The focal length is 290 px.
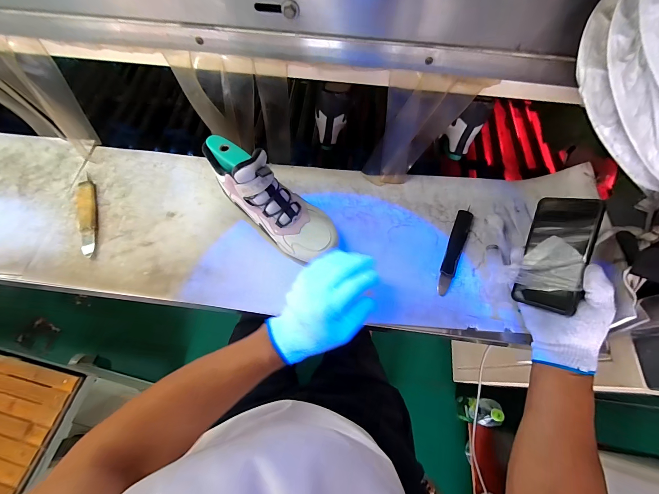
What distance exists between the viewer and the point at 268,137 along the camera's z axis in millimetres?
567

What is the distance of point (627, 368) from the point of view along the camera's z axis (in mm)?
435

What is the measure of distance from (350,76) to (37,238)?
2.001ft

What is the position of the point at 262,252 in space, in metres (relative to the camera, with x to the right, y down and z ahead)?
(-0.123, 0.010, 0.525)

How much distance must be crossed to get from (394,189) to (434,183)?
0.08 meters

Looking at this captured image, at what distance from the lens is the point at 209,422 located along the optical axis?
373mm

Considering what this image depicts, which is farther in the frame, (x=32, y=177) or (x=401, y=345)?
(x=401, y=345)

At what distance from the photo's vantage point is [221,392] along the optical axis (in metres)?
0.36

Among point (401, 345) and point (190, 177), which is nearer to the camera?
point (190, 177)

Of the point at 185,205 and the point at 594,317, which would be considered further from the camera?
the point at 185,205

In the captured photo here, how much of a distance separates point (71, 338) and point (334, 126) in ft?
4.60

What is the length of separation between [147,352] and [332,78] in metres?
1.54

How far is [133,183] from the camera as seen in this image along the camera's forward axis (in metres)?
0.59

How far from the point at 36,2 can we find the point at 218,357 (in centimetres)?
61.5

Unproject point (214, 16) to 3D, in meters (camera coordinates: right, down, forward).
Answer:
(-0.146, -0.295, 0.368)

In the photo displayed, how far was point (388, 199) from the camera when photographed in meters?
0.56

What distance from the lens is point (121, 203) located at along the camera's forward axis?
0.56 meters

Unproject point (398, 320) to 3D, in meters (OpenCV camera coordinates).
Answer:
(0.115, 0.123, 0.483)

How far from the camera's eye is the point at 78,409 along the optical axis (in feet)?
2.22

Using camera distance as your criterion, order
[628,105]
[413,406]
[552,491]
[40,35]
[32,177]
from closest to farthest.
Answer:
[628,105] < [552,491] < [40,35] < [32,177] < [413,406]

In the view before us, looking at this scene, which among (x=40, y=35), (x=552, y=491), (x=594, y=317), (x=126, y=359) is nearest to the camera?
(x=552, y=491)

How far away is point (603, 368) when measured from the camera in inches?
18.73

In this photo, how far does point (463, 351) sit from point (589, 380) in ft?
2.17
